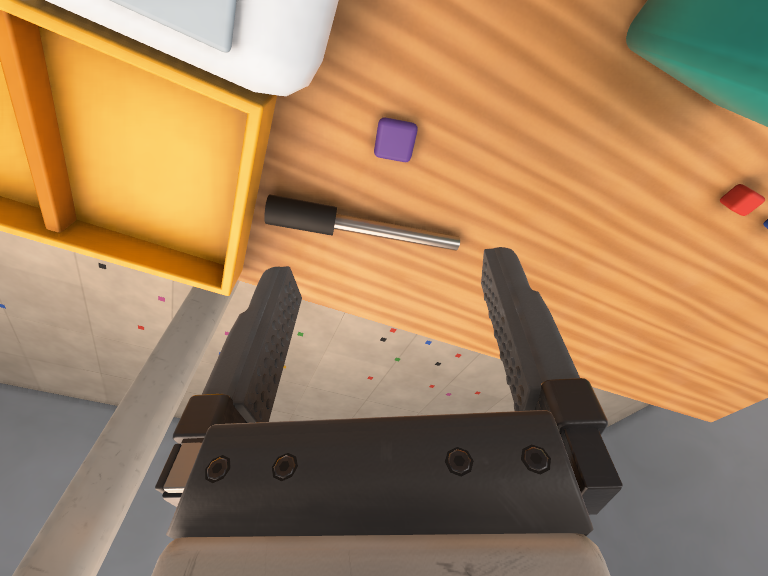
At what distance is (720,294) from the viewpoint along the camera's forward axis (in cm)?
32.5

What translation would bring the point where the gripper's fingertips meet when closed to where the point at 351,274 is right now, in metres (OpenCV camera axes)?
(-0.031, -0.007, 0.188)

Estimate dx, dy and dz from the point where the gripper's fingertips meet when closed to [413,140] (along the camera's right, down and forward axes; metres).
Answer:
(0.018, -0.092, 0.099)

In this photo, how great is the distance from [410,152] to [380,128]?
25mm

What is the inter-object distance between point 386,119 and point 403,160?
0.093 ft

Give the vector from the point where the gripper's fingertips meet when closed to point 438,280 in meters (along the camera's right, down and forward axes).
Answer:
(0.049, -0.002, 0.190)

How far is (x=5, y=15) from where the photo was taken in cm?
17.2

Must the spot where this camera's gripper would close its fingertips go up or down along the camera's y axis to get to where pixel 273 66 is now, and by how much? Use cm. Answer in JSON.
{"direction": "up", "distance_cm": 9.7}

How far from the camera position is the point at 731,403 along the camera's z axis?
0.454m

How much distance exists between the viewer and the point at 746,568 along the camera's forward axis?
4.360 ft

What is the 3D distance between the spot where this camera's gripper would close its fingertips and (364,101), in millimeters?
145

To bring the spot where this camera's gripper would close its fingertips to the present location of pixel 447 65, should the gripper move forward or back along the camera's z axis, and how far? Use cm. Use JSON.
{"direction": "forward", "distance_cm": 7.6}

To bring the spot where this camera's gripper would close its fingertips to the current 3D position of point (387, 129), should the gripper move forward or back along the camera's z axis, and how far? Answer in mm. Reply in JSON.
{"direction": "forward", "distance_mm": 94}

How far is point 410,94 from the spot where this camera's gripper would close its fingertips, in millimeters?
145

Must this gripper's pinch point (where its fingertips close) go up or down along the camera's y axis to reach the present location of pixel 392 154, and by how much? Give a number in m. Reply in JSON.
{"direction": "up", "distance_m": 0.084}

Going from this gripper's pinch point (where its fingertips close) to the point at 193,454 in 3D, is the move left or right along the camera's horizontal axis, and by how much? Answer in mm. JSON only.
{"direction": "left", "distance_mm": 43}

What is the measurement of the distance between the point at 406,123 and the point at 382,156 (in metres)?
0.026

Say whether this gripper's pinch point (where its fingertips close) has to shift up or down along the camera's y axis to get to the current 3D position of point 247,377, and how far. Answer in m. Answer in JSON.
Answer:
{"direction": "down", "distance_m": 0.029}

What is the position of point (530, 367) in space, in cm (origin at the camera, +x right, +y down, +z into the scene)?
(3.6, 1.9, 8.5)

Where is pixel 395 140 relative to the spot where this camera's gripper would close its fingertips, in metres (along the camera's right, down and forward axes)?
(0.006, -0.091, 0.098)
